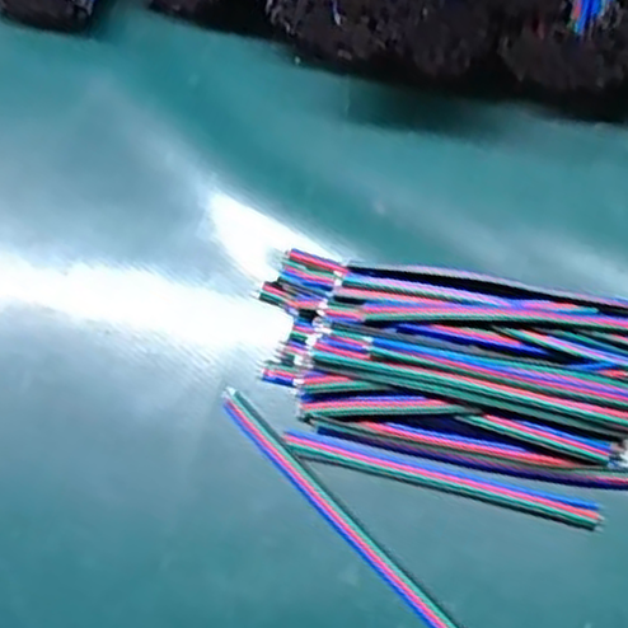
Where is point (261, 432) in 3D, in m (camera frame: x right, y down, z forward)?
(-0.015, 0.035, 0.278)

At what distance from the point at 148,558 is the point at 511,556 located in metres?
0.103

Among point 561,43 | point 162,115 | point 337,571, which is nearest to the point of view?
point 337,571

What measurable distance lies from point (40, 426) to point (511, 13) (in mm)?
197

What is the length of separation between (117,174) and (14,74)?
0.058 m

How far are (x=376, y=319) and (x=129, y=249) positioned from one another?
90 millimetres

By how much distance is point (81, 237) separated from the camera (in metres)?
0.310

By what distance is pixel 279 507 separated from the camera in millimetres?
271

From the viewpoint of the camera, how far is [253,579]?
26.6 cm

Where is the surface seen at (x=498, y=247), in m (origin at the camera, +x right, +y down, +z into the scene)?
(0.061, -0.022, 0.295)

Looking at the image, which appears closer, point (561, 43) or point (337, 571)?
point (337, 571)

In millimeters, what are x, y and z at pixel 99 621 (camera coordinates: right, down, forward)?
(-58, 84, 265)

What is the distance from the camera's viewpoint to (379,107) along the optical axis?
1.046 feet

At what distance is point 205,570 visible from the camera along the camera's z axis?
0.267 metres

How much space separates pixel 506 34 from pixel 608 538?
0.165 m

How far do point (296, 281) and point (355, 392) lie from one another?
0.135ft

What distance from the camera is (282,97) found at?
0.321 metres

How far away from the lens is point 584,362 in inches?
10.56

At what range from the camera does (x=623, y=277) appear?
287 mm

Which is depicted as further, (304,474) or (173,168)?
(173,168)

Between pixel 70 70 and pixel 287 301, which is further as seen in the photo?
pixel 70 70

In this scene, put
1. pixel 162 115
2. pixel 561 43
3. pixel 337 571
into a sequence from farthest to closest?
pixel 162 115, pixel 561 43, pixel 337 571

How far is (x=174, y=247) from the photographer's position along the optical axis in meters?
0.307
